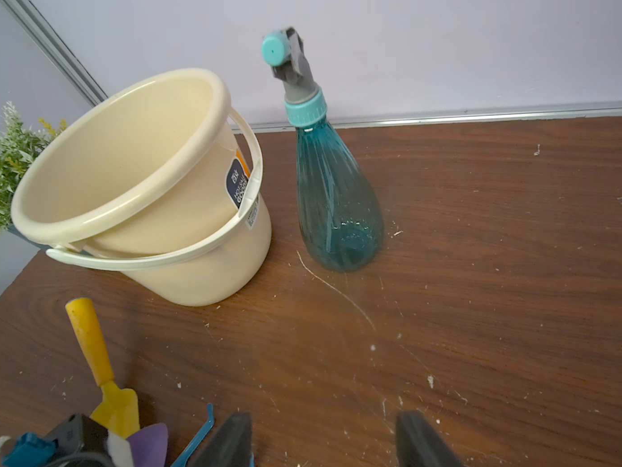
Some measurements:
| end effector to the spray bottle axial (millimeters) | 226 |
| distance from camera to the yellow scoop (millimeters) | 334 |
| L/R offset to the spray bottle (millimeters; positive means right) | 30 |
